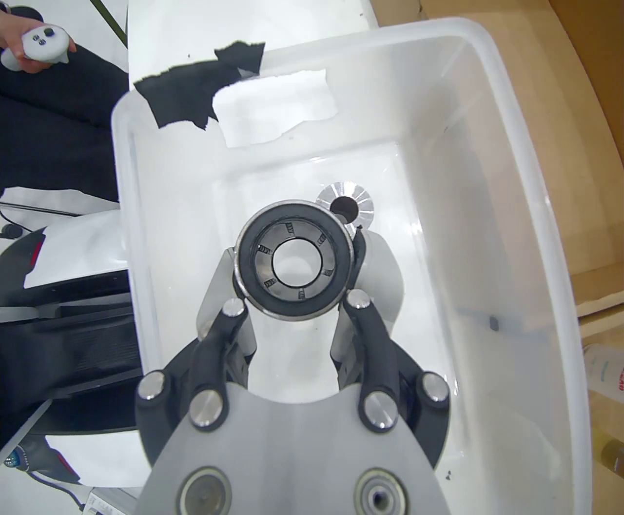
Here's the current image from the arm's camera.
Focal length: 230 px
Operator: Need depth of the surface at 189,28 from the camera. Use m.
Robot: Approximately 0.227 meters.
Operator: Can you tell me whether the surface at 111,224 or the surface at 89,307 is closer to the camera?
Robot: The surface at 111,224.
Operator: Please tell me whether the surface at 440,250 or the surface at 148,72 is farther from the camera.
Robot: The surface at 148,72.
Operator: Give me the range from the camera to the surface at 394,138. Use m.
Robot: Approximately 0.194 meters.
Operator: At what distance from the camera does the surface at 278,436 appear (m)?
Robot: Approximately 0.053 meters.
Operator: how far the surface at 111,224 from the surface at 278,436
Use m.
Robot: Approximately 0.577 meters.
Operator: Report the point-to-point distance between the surface at 89,307 and the surface at 440,250. Use m.
Robot: Approximately 0.776 meters.
